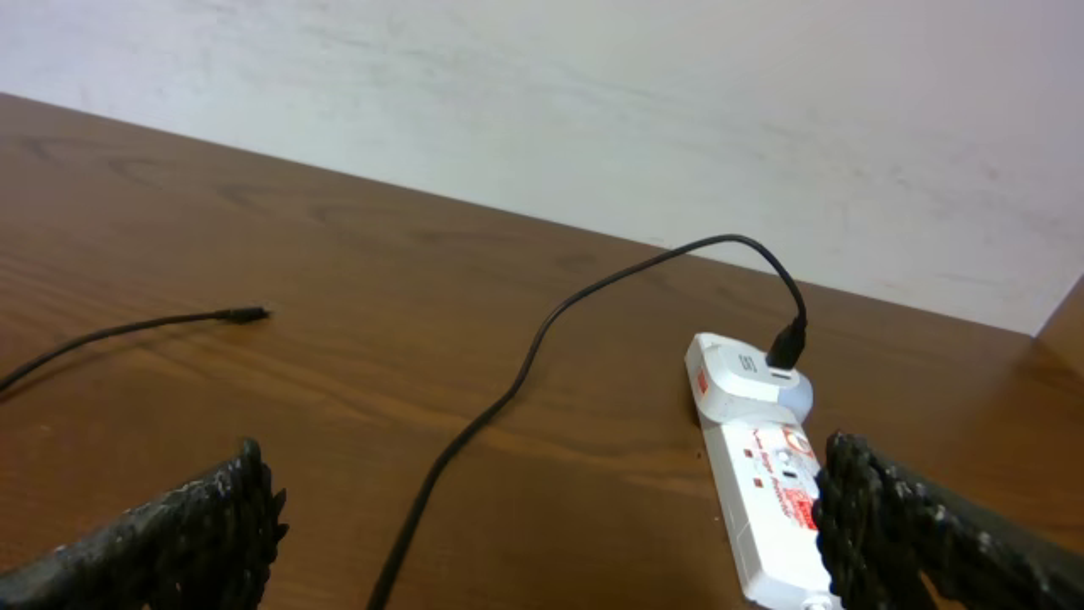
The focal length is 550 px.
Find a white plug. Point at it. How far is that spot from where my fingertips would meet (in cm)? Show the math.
Where the fingertips would meet: pixel (535, 504), depth: about 9.5 cm
White plug: pixel (754, 397), depth: about 33.8 cm
Ahead = object depth - fingertip depth = 33.8 - 9.5 = 24.3 cm
Right of the fingertips: about 13.4 cm
Down from the fingertips: about 2.4 cm
Straight-line distance = sqrt(ahead^2 + right^2 + down^2) = sqrt(24.3^2 + 13.4^2 + 2.4^2) = 27.9 cm
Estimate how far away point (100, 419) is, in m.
0.290
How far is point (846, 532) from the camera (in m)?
0.086
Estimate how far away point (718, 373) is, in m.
0.345
